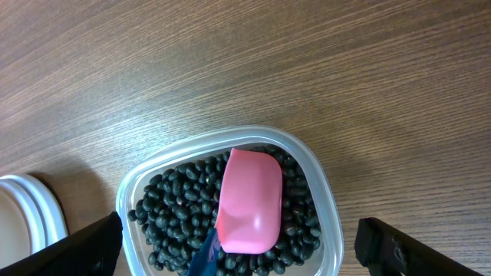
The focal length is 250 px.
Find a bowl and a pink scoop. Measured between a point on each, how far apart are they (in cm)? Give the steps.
Bowl: pixel (209, 144), depth ≈ 17.3 cm
Pink scoop: pixel (248, 223), depth ≈ 15.6 cm
Gap in the image plane ≈ 5.6 cm
Depth gap = 17.3 - 15.6 = 1.7 cm
Straight-line distance = √(gap in the image plane² + depth gap²) = √(5.6² + 1.7²) = 5.9 cm
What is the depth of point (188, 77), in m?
0.26
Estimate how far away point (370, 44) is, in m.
0.20
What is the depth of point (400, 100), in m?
0.19
